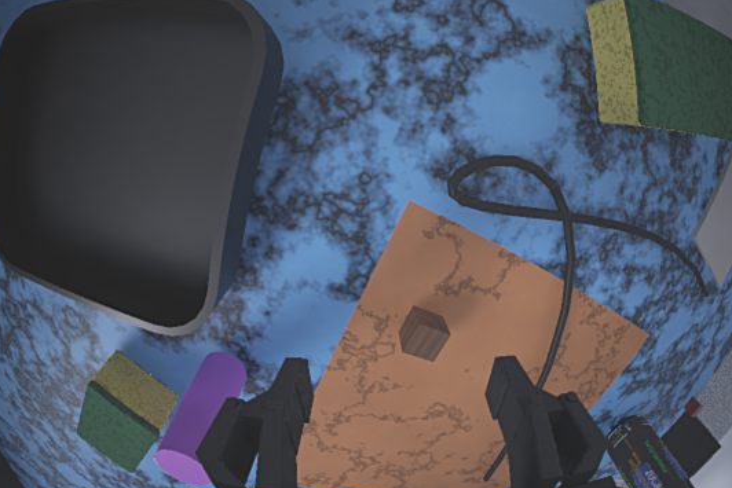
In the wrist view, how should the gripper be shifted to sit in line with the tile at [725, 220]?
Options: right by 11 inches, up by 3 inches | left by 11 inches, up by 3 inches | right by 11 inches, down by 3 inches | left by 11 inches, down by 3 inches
right by 11 inches, up by 3 inches
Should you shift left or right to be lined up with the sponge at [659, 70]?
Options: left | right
right
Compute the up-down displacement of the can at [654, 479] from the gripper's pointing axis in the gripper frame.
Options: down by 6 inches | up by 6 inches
down by 6 inches
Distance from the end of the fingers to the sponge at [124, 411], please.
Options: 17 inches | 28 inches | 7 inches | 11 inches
7 inches
